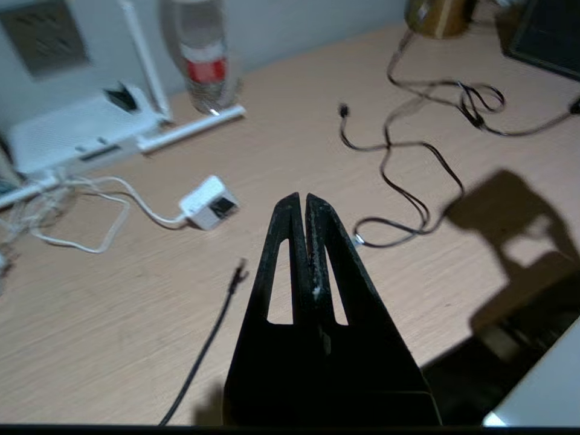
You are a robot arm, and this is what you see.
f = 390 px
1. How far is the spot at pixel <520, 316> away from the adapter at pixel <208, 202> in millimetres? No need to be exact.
380
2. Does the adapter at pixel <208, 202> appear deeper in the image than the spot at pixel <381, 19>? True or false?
false
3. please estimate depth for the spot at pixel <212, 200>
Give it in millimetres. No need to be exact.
483
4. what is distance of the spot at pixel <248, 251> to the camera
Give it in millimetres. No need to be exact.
489
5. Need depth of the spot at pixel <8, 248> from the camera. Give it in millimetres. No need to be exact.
499
